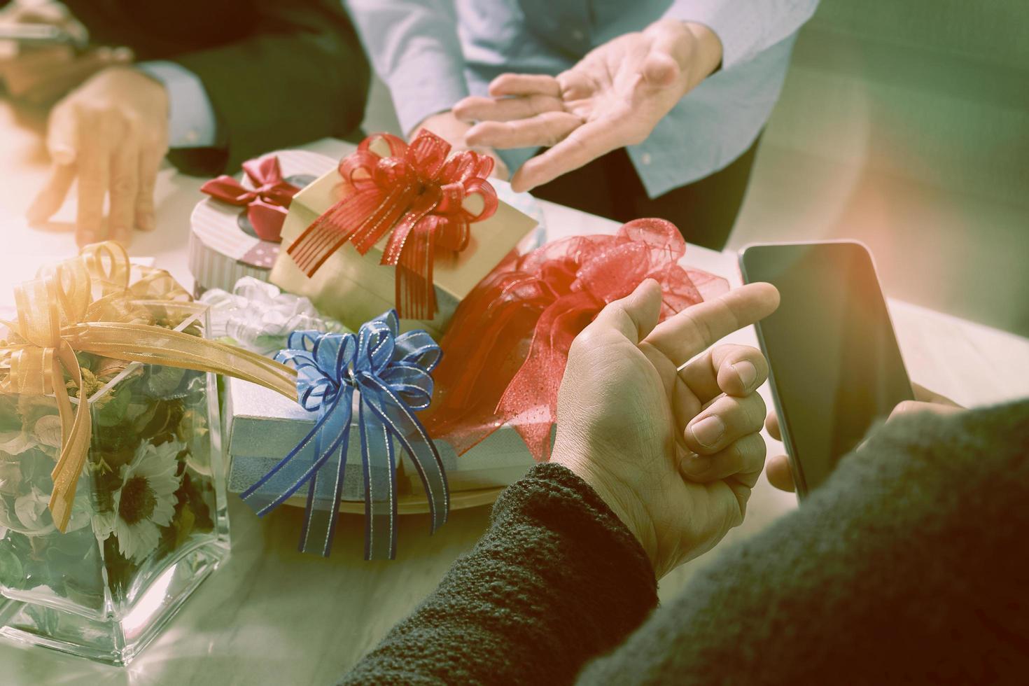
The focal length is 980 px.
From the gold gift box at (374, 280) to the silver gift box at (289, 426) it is 4.3 inches.
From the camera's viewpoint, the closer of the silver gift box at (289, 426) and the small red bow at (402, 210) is the silver gift box.
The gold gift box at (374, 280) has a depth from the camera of 21.8 inches.
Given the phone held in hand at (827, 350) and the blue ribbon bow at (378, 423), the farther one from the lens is the phone held in hand.
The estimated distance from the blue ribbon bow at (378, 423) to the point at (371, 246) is 4.4 inches.
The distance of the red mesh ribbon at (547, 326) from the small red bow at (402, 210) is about 4.4 inches.
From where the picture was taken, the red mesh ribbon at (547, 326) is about 20.5 inches away.
